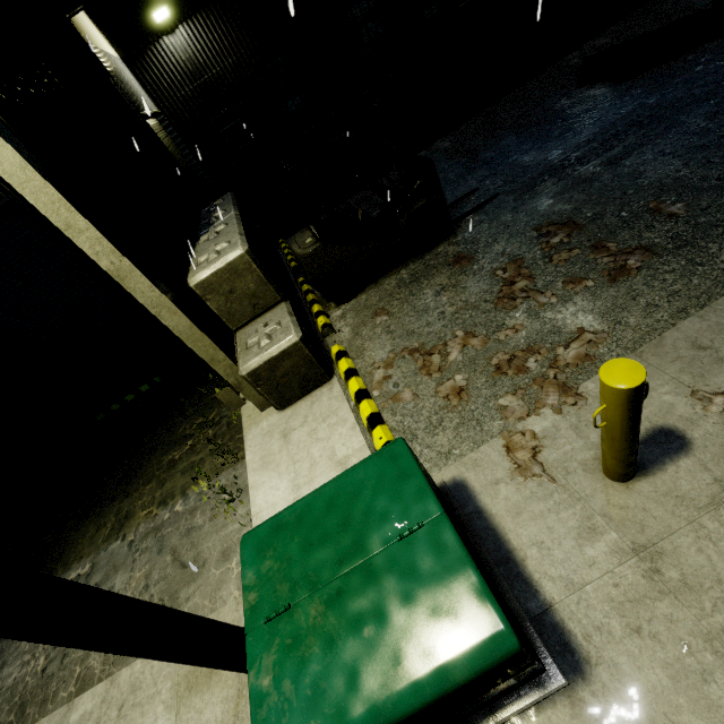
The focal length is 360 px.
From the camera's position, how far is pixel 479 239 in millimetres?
5855

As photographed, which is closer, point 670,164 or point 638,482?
point 638,482

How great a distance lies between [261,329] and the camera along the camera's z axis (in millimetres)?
5090

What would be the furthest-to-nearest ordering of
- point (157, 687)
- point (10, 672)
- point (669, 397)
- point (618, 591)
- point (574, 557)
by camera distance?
point (10, 672) → point (157, 687) → point (669, 397) → point (574, 557) → point (618, 591)

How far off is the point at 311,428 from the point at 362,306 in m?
2.31

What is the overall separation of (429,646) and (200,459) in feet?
18.0

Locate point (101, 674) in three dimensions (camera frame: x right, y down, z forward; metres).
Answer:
(-3.01, 3.60, 4.17)

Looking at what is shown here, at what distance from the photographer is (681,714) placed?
191 centimetres

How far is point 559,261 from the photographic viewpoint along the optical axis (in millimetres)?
4715

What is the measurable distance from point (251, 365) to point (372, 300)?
7.72 ft

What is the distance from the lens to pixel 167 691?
125 inches

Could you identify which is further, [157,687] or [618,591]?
[157,687]

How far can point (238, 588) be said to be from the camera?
412cm

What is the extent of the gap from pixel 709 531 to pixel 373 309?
14.9 ft

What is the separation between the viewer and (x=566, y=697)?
6.98ft

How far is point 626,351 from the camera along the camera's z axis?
351 centimetres

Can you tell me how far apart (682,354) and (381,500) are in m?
2.92

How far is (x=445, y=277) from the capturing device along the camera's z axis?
5582mm

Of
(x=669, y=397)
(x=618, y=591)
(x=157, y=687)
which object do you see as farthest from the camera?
(x=157, y=687)

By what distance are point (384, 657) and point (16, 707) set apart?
5798 mm

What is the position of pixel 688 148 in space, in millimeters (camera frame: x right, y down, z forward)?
(4550, -2973, 5047)

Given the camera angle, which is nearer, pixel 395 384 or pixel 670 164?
pixel 395 384

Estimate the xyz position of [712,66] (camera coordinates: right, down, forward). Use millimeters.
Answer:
(5958, -5034, 6160)
